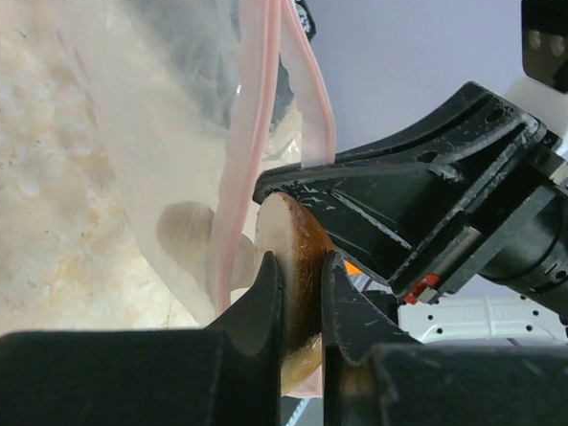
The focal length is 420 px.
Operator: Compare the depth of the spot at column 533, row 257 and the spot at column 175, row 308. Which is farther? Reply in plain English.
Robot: The spot at column 175, row 308 is the farther one.
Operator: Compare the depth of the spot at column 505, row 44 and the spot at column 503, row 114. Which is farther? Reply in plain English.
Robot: The spot at column 505, row 44 is the farther one.
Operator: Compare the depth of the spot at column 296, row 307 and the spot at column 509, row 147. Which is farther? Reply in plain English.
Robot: The spot at column 509, row 147 is the farther one.
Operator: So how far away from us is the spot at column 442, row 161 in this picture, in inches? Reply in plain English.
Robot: 6.9 inches.
